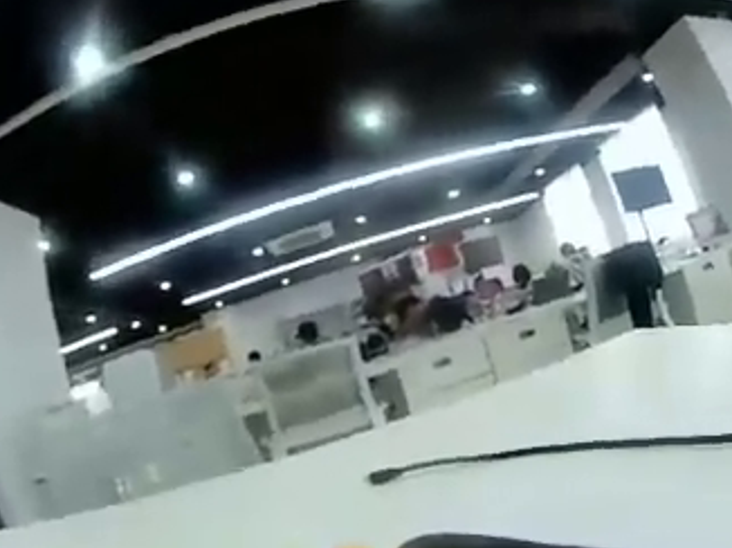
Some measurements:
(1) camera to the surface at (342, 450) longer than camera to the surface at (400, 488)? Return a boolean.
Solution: True
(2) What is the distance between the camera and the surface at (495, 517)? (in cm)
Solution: 26.6
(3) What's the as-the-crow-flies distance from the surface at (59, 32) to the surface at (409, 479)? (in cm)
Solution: 276.1
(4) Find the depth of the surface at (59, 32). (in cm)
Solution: 194.1
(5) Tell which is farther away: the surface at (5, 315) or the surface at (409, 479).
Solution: surface at (5, 315)
